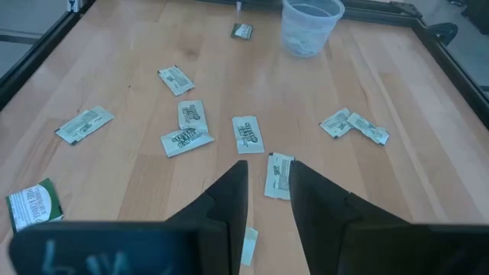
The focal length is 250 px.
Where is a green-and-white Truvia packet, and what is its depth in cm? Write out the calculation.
Position in the image: (94, 118)
Edges: (63, 138), (105, 110)
Span in the image = sqrt((105 - 63)**2 + (138 - 110)**2) = 50 px
True span ~ 6.1 cm
Depth = focal length * true span / span in the image = 250 * 6.1 / 50 = 30.5 cm
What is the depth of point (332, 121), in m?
0.370
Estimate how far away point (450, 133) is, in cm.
38.2
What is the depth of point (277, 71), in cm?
43.0
